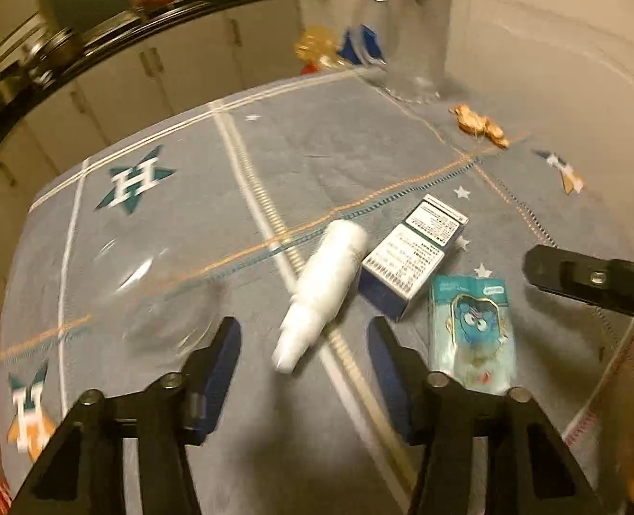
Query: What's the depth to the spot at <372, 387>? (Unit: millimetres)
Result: About 154 mm
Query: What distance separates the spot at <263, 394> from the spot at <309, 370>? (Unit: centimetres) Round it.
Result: About 3 cm
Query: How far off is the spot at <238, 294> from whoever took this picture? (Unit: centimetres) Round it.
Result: About 19 cm
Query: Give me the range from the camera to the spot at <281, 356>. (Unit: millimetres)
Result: About 148 mm
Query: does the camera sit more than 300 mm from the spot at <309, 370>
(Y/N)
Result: N
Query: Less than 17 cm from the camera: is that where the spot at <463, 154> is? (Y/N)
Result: N
